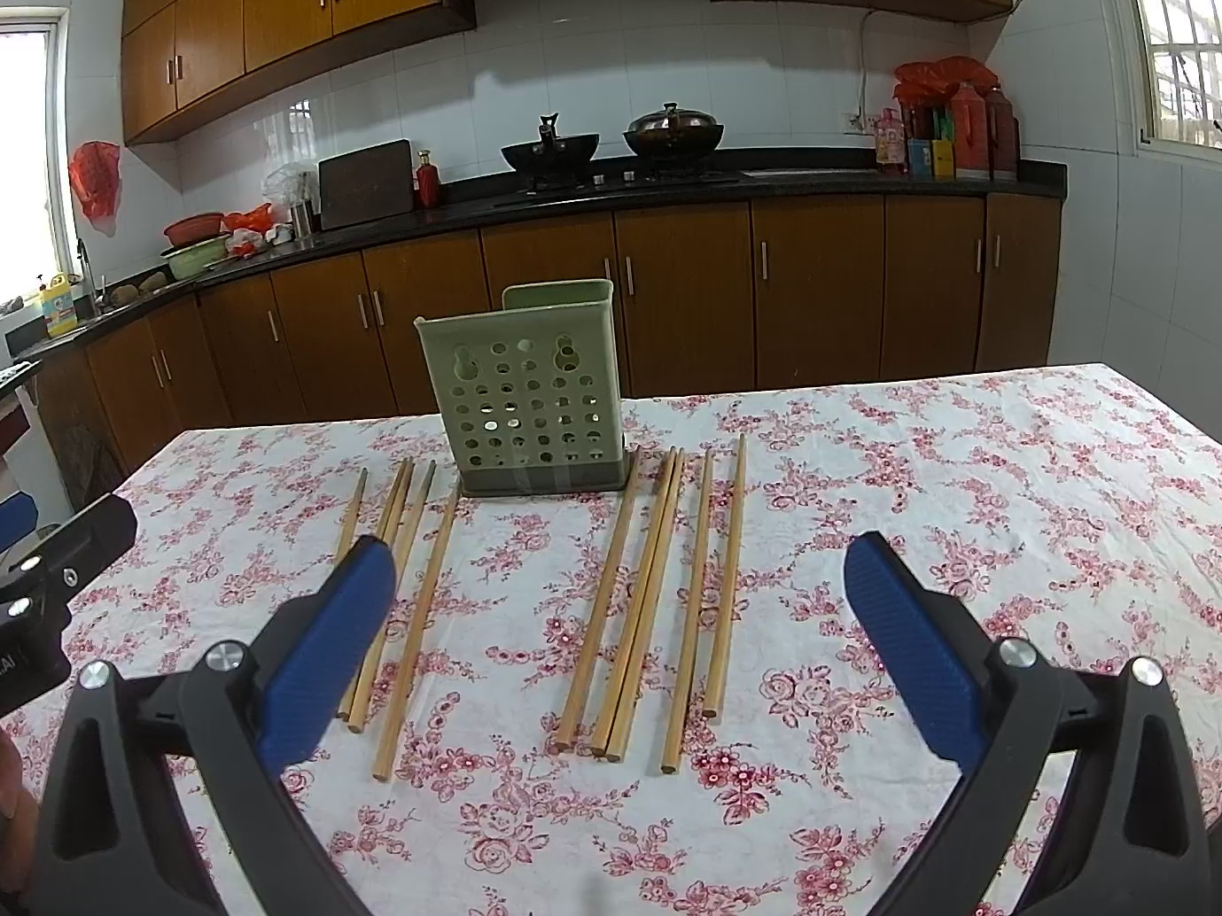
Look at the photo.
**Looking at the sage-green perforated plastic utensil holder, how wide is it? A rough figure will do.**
About 128 mm

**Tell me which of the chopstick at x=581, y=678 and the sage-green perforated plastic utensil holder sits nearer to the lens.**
The chopstick

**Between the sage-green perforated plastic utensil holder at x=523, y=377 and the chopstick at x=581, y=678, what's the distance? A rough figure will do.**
About 198 mm

